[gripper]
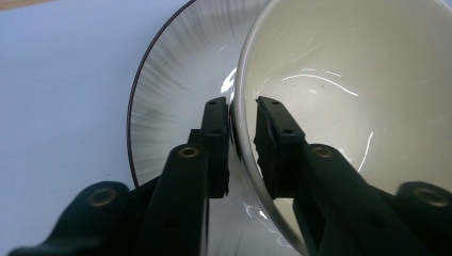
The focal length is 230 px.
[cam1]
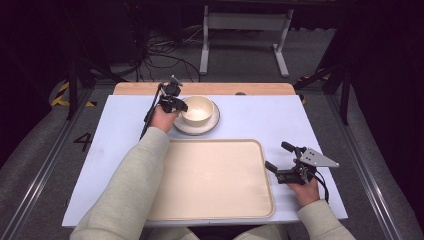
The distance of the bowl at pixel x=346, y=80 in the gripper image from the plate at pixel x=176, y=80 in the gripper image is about 0.099 m.
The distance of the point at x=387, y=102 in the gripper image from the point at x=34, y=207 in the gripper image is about 0.194 m.
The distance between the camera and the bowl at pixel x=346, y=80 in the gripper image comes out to 0.138 m.
